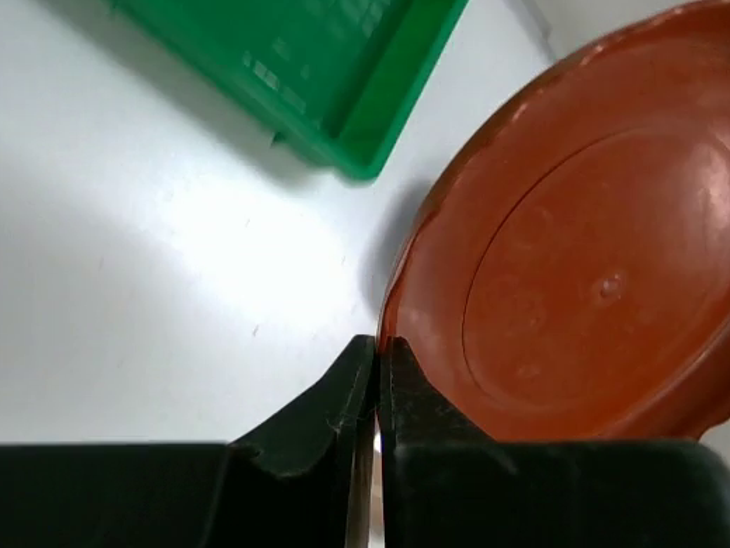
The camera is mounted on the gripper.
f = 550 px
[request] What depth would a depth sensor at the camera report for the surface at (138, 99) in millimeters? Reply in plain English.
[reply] It's roughly 354 mm from the lens.
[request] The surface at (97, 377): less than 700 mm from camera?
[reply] yes
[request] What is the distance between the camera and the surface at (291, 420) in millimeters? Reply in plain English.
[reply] The camera is 88 mm from the surface at (291, 420).
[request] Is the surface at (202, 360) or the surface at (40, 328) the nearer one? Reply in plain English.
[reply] The surface at (40, 328), I think.
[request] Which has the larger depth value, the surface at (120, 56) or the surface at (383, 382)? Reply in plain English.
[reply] I'd go with the surface at (120, 56).
